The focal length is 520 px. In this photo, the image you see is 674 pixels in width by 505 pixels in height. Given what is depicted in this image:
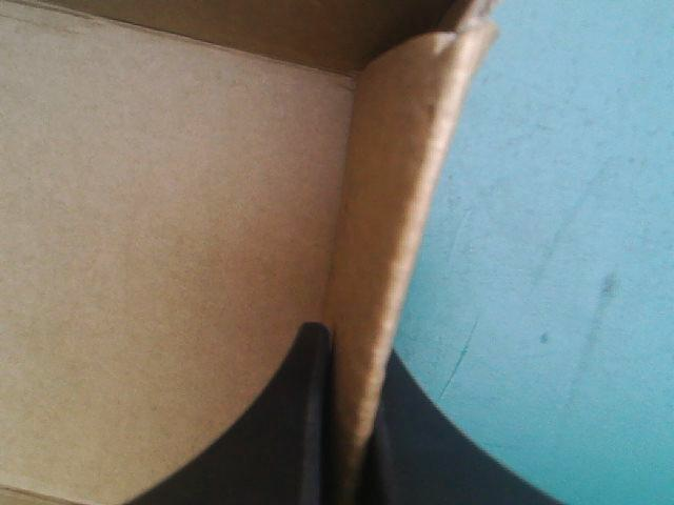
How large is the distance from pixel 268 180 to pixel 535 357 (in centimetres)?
15.2

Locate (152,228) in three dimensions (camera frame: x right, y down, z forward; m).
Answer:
(-0.071, 0.000, 0.203)

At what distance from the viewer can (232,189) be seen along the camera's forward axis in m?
0.20

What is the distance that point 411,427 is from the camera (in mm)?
79

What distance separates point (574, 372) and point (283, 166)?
6.62 inches

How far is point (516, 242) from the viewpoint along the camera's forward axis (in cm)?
24.8

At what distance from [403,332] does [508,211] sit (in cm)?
7.6

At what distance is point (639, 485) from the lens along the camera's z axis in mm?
247

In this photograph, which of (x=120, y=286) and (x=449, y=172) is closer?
(x=120, y=286)

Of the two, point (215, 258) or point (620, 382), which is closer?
point (215, 258)

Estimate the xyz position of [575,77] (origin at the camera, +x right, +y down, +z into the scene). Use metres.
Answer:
(0.112, -0.071, 0.246)

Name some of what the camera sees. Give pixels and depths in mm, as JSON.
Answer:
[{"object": "box floor", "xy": [158, 264], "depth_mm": 205}]

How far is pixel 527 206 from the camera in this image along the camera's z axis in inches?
9.76

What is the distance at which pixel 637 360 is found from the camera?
24.6 centimetres

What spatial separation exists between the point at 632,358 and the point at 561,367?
1.28 inches

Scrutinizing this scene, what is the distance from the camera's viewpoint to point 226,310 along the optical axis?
0.678 ft

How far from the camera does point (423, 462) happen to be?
69mm
